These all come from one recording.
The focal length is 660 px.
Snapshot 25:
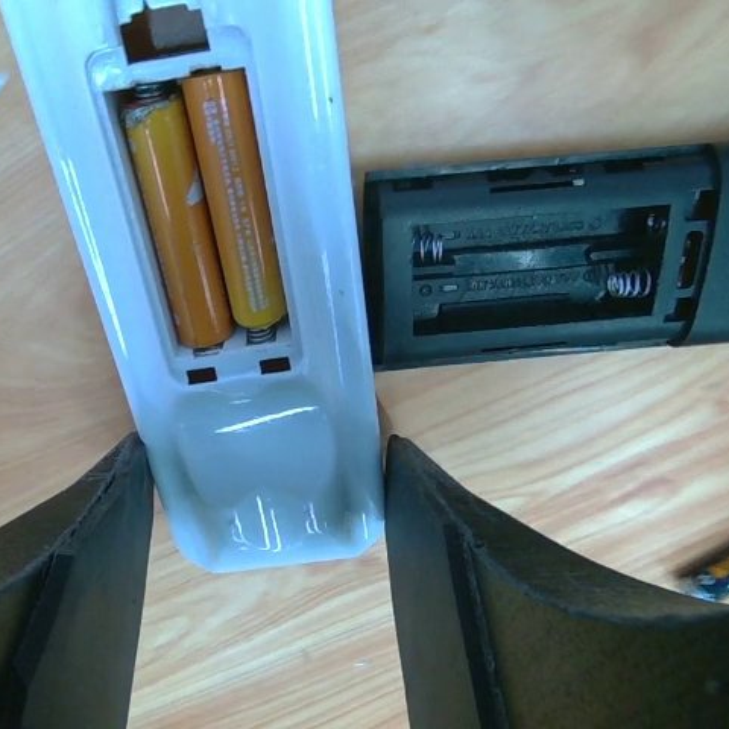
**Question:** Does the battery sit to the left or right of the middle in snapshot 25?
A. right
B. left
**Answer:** B. left

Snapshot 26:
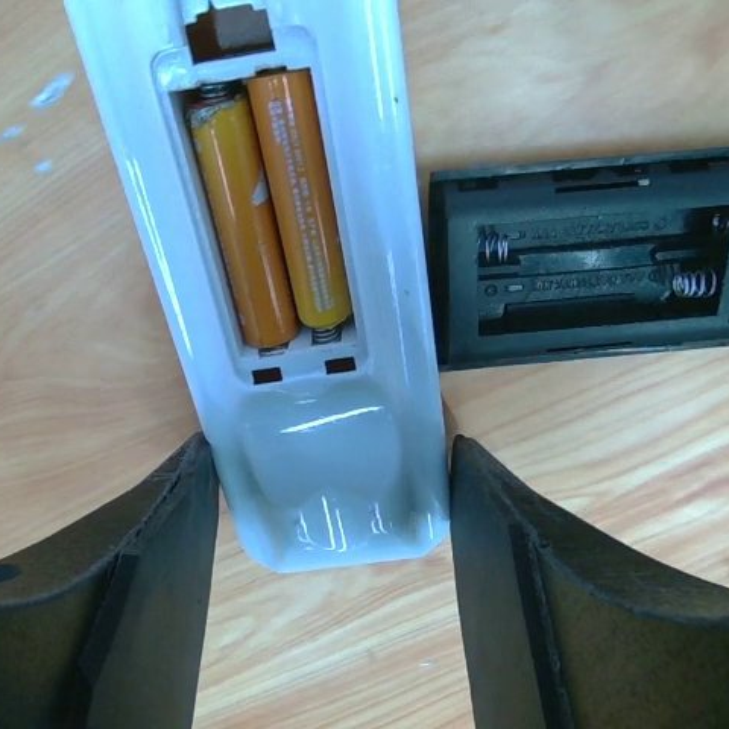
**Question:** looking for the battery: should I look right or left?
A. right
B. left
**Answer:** B. left

